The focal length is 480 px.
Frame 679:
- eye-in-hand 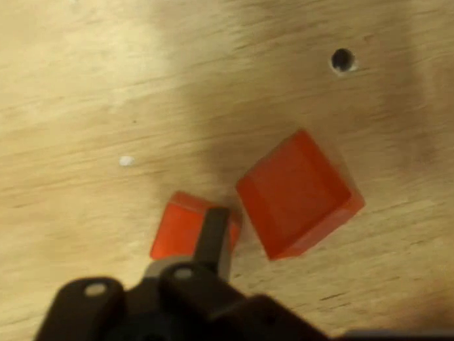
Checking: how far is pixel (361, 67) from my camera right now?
199 mm
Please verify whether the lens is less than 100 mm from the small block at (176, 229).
no
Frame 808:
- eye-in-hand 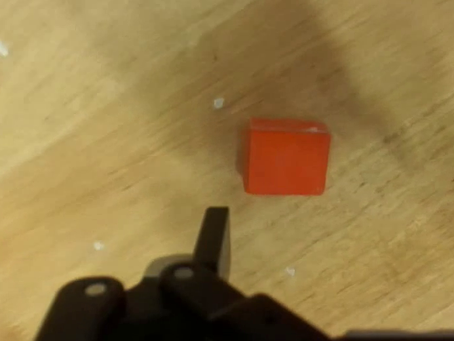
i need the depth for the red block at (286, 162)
189 mm
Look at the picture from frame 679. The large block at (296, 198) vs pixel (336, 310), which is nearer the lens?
the large block at (296, 198)
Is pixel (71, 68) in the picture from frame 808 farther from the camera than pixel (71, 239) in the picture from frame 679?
no
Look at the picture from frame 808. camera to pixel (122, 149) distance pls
203 mm
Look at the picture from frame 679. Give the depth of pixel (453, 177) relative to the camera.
208 mm
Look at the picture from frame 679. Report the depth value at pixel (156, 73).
205 mm
